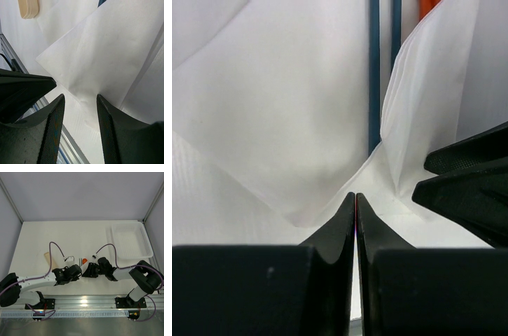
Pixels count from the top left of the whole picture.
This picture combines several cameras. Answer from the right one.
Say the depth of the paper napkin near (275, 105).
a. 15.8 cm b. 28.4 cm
a.

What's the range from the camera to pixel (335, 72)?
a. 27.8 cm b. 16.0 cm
b.

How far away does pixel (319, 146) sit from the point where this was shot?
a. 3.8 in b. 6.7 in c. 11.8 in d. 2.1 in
b.

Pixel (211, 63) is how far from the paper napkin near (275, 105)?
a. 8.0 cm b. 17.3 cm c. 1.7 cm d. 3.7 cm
d.

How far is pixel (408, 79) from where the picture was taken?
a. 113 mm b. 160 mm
b.

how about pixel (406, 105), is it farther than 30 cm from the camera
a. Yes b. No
b.

